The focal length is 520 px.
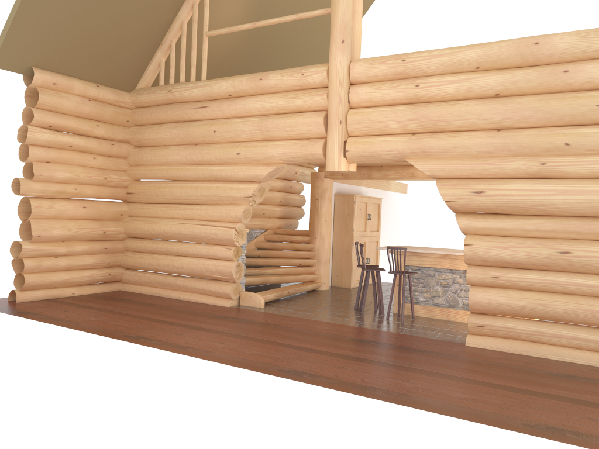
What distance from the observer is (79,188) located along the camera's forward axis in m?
10.6

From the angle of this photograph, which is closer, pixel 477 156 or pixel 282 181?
pixel 477 156

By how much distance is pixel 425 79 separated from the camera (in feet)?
26.7

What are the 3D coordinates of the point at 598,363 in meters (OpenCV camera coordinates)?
(3.89, 1.82, 6.75)

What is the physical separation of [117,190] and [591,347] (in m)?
9.40

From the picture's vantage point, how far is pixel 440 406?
16.7 ft

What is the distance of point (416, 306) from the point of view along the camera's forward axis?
9.81m

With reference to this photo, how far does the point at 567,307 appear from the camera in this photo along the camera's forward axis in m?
6.98

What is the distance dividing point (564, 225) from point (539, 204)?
1.43ft

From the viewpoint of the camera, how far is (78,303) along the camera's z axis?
9.79 m

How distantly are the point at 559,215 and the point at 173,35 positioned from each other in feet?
27.4

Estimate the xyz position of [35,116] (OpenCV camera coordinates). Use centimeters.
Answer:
(-487, -199, 959)

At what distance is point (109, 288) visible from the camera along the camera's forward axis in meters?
11.3

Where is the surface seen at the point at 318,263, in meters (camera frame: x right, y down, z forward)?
(0.47, 0.96, 12.78)

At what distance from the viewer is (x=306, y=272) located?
41.2ft

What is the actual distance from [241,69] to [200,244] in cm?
529

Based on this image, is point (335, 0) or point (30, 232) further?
point (30, 232)

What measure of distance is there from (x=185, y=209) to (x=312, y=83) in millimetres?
3753

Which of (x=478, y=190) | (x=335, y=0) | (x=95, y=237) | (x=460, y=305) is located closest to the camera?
(x=478, y=190)

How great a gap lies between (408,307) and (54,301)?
672 centimetres

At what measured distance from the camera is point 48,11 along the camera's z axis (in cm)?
910

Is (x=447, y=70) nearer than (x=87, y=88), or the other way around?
(x=447, y=70)

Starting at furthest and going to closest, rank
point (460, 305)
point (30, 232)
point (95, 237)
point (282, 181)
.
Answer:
1. point (282, 181)
2. point (95, 237)
3. point (30, 232)
4. point (460, 305)
